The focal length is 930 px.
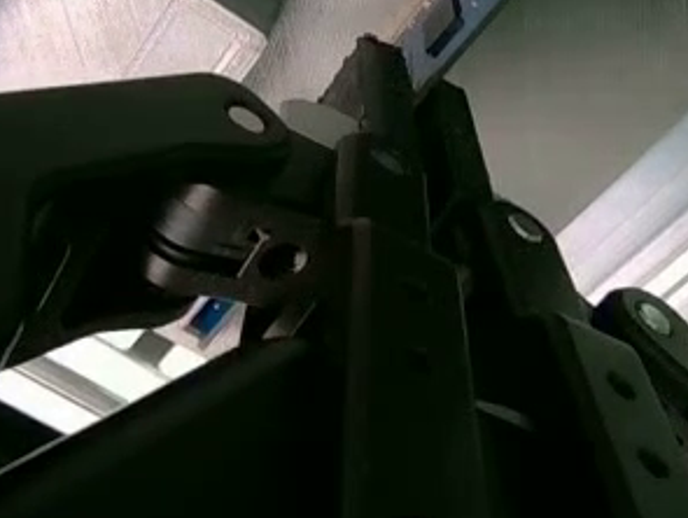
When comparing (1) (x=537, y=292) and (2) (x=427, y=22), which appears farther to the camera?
(2) (x=427, y=22)

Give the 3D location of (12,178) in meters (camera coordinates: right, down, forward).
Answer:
(-0.031, -0.008, 0.087)

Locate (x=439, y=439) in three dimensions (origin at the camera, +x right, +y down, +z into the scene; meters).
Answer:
(0.008, 0.015, 0.080)

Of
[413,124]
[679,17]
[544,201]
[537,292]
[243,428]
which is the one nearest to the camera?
[243,428]

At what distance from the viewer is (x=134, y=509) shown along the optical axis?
0.225ft

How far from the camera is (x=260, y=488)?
75 millimetres

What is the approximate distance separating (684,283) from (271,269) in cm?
12.4

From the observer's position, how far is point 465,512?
75 millimetres

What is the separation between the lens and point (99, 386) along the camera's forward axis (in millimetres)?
237

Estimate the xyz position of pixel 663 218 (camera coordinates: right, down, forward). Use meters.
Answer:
(0.067, -0.009, 0.195)

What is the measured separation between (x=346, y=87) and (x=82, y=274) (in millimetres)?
63

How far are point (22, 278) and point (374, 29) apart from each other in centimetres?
10.5

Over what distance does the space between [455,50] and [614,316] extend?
0.05 meters

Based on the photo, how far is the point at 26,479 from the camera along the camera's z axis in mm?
68

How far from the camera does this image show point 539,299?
0.11 metres

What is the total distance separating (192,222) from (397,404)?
4.0 cm

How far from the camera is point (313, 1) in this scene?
16.4 centimetres

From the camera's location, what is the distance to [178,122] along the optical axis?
10.7cm

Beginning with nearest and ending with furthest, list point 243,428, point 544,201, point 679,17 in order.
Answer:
1. point 243,428
2. point 679,17
3. point 544,201

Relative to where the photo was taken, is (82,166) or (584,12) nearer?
(82,166)

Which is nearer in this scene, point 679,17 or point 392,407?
point 392,407

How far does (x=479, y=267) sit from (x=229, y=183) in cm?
3.4

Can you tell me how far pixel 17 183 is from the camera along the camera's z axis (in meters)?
0.09
